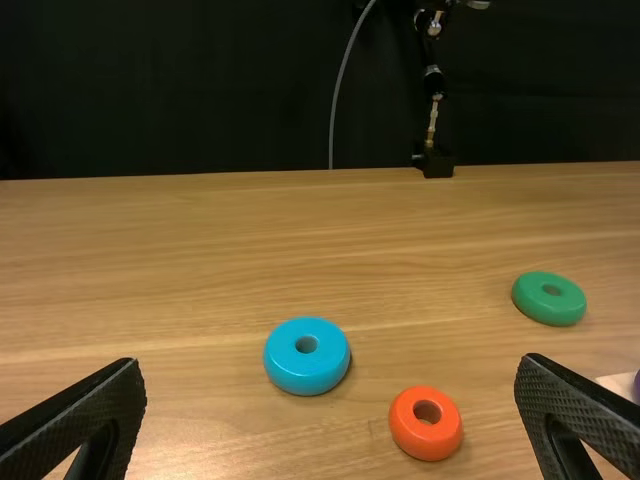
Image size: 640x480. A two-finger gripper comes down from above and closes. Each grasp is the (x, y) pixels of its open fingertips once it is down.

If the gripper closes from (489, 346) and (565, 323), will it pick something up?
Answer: No

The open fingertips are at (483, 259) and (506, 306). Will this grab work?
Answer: No

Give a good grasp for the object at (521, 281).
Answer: [[499, 286], [596, 323]]

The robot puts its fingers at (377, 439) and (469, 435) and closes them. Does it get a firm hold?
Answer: Yes

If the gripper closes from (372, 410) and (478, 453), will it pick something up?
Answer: Yes

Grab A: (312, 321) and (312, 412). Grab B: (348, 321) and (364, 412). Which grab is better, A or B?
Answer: A

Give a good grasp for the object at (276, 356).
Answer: [[250, 361], [363, 361]]

